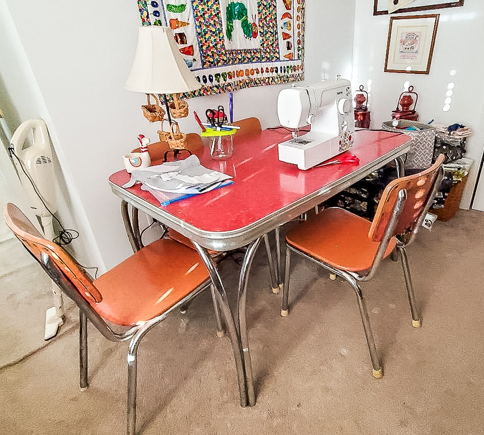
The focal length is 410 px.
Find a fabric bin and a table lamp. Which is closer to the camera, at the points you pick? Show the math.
Fabric bin: pixel (416, 142), depth ≈ 239.9 cm
Table lamp: pixel (161, 78), depth ≈ 154.9 cm
Comparison: 154.9 < 239.9
Closer to the camera: table lamp
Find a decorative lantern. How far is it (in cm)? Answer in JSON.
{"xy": [361, 109], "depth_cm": 278.1}
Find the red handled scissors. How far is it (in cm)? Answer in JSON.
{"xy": [341, 160], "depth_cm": 162.3}
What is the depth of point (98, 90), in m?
1.779
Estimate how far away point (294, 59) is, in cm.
251.3
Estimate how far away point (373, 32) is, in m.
2.801
